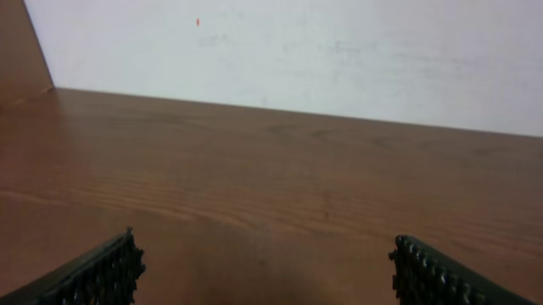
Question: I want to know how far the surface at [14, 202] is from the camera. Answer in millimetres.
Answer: 320 millimetres

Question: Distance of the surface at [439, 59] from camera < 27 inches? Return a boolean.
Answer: true

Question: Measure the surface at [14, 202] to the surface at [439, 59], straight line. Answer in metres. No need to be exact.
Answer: 0.71 metres

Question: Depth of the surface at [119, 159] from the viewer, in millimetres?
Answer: 409 millimetres

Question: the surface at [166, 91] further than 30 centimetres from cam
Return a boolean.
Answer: true

